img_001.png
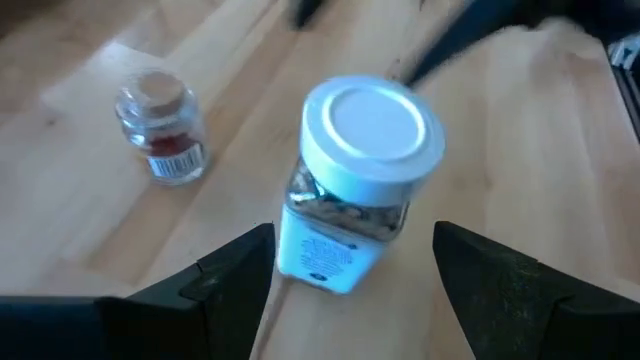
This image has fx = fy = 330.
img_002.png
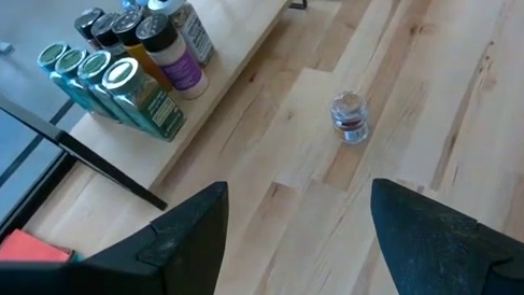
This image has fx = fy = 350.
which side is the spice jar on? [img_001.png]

Left

